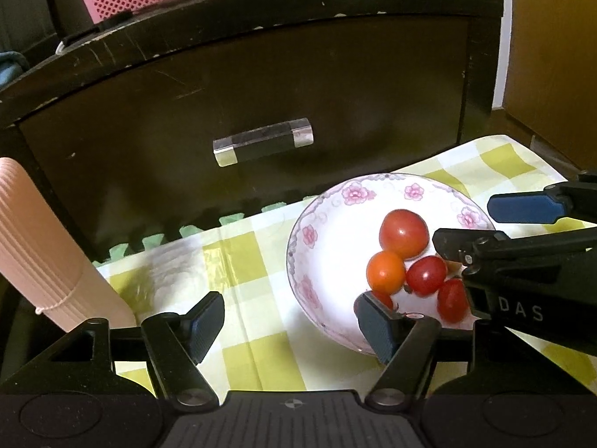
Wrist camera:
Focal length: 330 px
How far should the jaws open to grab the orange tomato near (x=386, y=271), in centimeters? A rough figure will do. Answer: 3 cm
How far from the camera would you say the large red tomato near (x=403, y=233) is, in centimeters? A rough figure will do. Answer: 25 cm
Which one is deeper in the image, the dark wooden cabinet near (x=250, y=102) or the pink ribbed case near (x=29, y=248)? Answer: the dark wooden cabinet
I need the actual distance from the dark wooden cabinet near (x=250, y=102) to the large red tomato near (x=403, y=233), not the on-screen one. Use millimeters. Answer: 170 mm
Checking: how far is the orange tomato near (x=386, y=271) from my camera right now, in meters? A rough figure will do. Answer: 0.24 m
